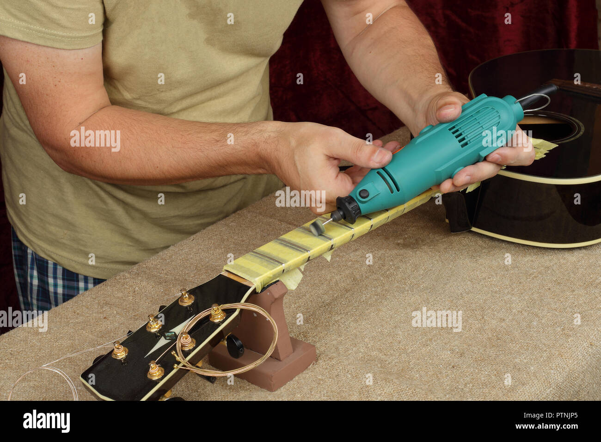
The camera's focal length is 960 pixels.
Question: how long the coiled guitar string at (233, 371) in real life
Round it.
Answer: approximately 8 cm

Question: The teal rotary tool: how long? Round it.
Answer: approximately 26 cm

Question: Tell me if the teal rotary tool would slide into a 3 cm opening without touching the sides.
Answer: no

